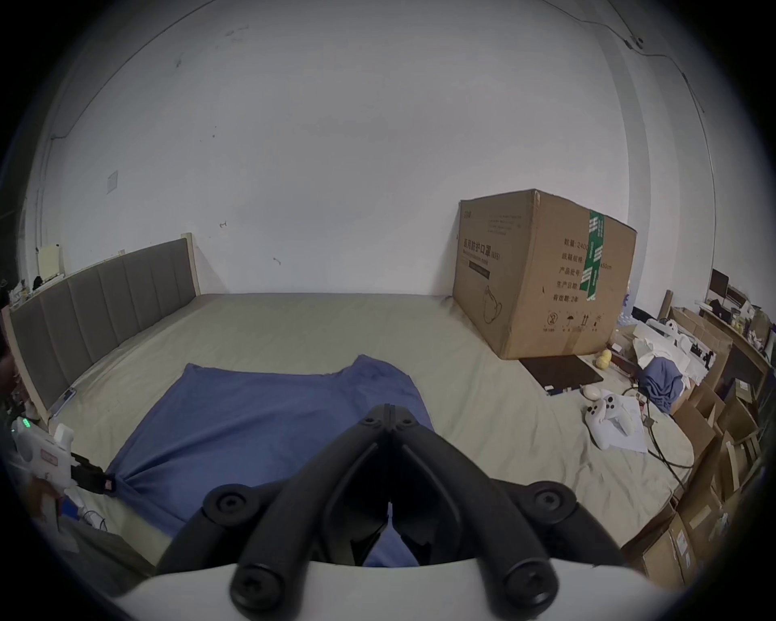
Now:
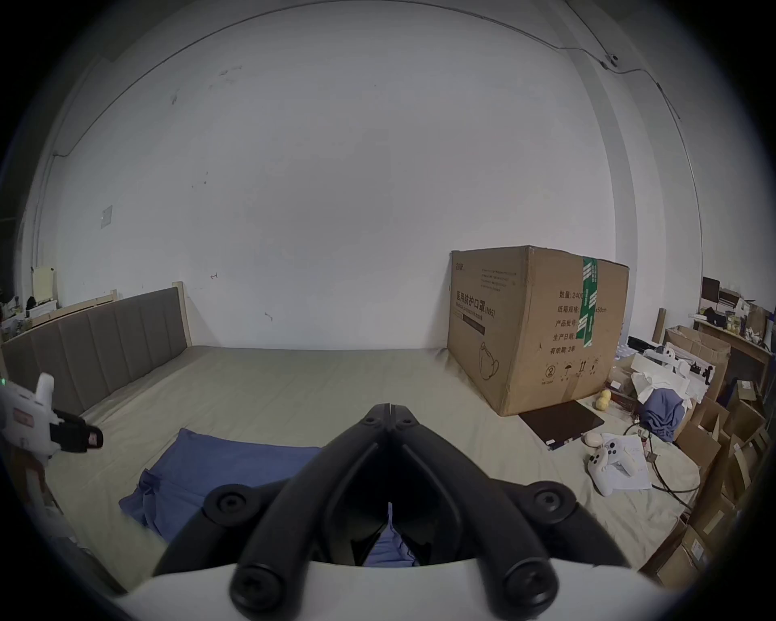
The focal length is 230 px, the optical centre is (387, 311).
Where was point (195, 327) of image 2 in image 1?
[203, 275]
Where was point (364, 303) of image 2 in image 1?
[371, 247]
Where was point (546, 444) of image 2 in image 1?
[544, 389]
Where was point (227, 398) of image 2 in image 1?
[234, 335]
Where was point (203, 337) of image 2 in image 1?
[212, 285]
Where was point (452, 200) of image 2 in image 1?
[463, 150]
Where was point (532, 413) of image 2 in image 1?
[532, 359]
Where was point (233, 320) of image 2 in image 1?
[242, 266]
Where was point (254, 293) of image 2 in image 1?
[263, 238]
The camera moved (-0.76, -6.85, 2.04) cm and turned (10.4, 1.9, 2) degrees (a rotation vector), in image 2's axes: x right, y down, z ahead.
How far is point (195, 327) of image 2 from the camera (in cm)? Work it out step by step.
Same point in image 1: (203, 275)
Lens distortion: too large to triangulate
Depth by eye ~ 105.2 cm
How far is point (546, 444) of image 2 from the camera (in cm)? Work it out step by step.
Same point in image 1: (544, 389)
Lens distortion: too large to triangulate
Depth by eye ~ 43.9 cm
